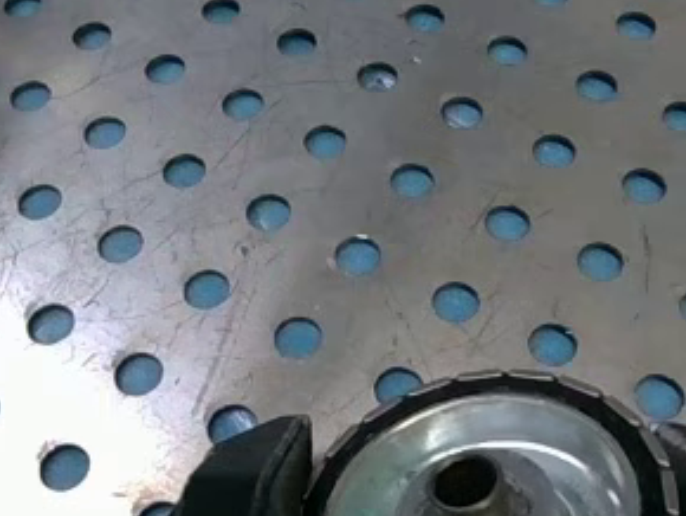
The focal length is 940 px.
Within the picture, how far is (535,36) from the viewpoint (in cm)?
15.3

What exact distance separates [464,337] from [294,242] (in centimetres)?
2.8

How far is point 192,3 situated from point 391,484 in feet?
0.323

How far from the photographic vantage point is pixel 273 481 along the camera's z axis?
90mm

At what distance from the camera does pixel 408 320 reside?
4.87 inches

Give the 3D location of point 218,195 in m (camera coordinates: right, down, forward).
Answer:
(-0.018, -0.009, 0.138)

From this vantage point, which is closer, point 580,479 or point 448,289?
point 580,479

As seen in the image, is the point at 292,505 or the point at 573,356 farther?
the point at 573,356

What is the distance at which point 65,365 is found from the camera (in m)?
0.123

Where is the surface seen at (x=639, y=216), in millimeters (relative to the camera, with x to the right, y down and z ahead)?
(42, -6, 131)

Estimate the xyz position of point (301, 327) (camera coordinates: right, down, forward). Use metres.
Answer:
(-0.005, 0.010, 0.124)

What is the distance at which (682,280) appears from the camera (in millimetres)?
125

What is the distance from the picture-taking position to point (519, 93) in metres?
0.146

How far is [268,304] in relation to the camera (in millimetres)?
126

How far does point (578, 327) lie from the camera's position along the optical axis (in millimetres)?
122

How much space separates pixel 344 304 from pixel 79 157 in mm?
49

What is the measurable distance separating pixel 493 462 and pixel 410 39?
0.089 m

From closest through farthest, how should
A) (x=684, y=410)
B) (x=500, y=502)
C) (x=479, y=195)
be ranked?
1. (x=500, y=502)
2. (x=684, y=410)
3. (x=479, y=195)

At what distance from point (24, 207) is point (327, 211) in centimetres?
4.4

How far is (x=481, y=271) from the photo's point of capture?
128mm

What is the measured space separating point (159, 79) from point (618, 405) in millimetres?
93

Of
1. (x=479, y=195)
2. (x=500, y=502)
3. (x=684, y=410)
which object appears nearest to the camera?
(x=500, y=502)
